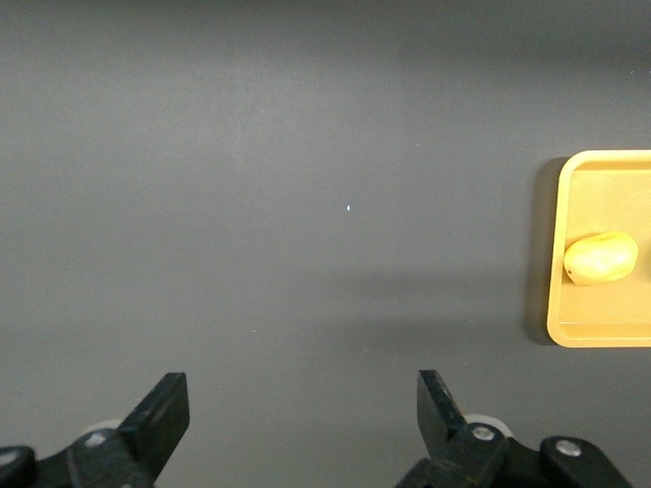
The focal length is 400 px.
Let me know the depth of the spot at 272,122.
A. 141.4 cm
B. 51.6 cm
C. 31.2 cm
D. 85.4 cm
B.
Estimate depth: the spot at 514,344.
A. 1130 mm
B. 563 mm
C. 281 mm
B.
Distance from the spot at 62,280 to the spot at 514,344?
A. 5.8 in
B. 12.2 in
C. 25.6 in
C.
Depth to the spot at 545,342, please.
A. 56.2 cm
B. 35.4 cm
A.
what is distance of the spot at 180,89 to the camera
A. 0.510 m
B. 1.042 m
A.
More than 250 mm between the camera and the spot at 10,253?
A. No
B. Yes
B.
